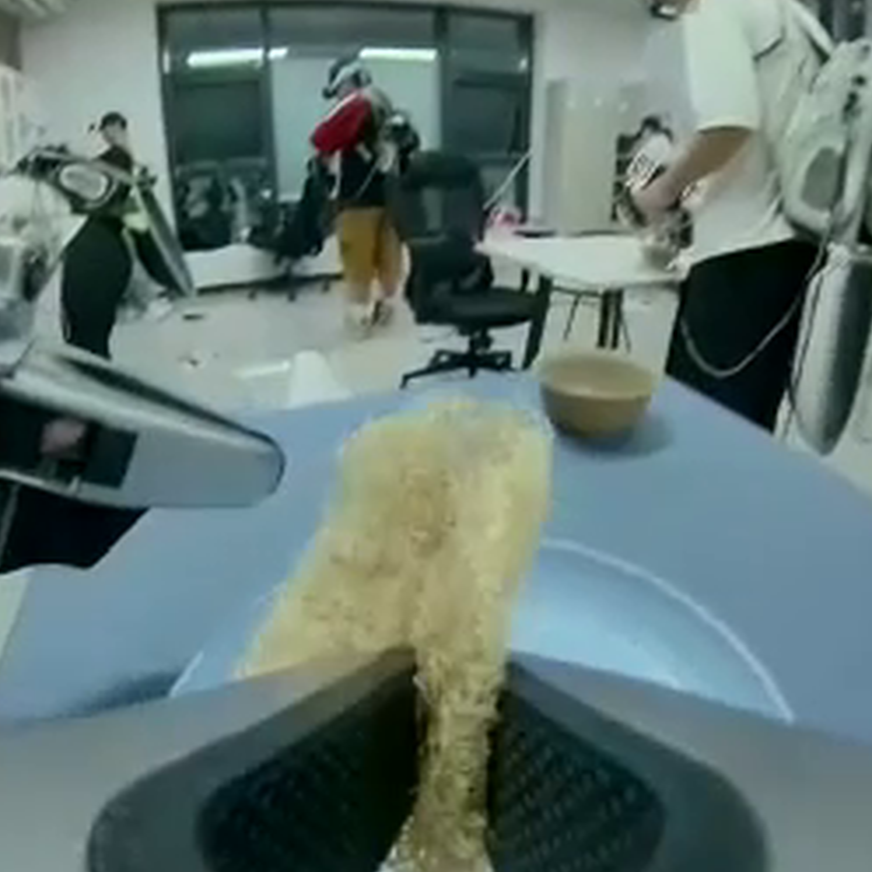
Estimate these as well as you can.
[request] Looking at the bowl at (x=579, y=411), how wide is it?
[reply] Close to 3.4 in.
[request] What's the depth to the bowl at (x=579, y=411)?
[reply] Looks like 17.1 in.
